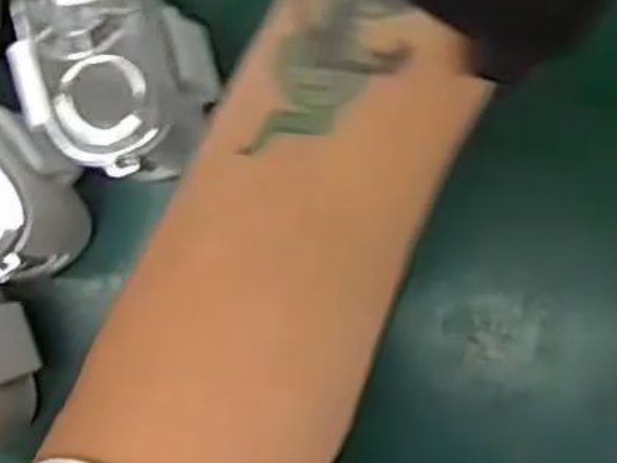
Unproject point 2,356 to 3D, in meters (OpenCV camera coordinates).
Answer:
(-0.103, 0.042, 0.337)

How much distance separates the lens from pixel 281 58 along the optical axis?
0.734 ft

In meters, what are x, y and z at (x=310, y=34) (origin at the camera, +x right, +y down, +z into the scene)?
(0.000, -0.042, 0.215)

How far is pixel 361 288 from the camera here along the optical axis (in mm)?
251

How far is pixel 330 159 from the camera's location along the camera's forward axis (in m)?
0.218

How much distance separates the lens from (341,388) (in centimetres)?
28.2

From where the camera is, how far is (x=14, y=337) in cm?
34.9

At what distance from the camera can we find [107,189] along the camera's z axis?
380 millimetres

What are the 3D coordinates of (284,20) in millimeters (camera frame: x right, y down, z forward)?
(-6, -46, 222)

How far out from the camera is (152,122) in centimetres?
30.6

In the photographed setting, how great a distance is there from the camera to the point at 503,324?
0.373 m

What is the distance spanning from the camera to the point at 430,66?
0.205 metres
